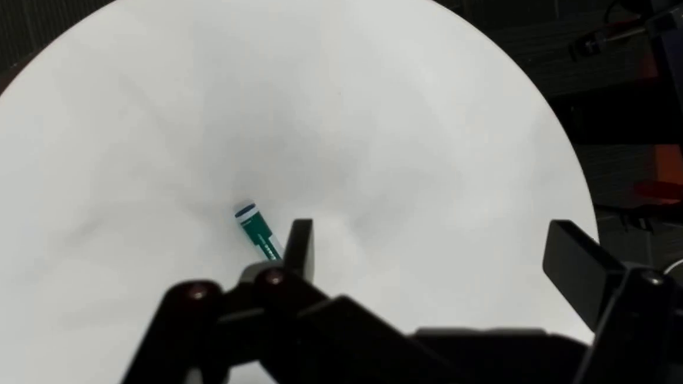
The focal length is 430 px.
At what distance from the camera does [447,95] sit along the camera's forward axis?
1.283 ft

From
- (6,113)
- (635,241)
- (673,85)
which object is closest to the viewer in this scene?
(6,113)

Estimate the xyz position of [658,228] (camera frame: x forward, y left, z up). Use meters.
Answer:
(0.491, -0.364, -0.042)

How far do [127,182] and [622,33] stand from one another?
0.495 m

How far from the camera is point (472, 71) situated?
0.390 meters

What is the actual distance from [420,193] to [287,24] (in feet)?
0.629

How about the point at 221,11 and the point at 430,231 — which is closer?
the point at 221,11

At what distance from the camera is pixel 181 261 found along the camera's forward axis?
38.6 cm

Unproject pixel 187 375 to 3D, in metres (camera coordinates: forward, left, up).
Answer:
(0.083, 0.029, -0.035)

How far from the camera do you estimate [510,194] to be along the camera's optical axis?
1.337ft

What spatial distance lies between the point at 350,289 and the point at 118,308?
20.7 cm

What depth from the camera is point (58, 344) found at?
382 millimetres

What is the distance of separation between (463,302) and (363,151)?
0.176 meters

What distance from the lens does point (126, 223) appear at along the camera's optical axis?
1.240 ft

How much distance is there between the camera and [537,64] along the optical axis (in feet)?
3.838

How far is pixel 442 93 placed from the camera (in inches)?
15.37

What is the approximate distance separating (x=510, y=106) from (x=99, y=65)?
362 mm

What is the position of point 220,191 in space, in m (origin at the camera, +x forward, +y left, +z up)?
(0.383, 0.108, 0.001)

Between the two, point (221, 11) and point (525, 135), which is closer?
point (221, 11)

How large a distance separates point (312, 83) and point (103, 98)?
0.177 m

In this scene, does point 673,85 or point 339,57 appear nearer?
point 339,57

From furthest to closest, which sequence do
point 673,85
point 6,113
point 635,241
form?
point 635,241 → point 673,85 → point 6,113

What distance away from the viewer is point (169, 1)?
0.362 metres
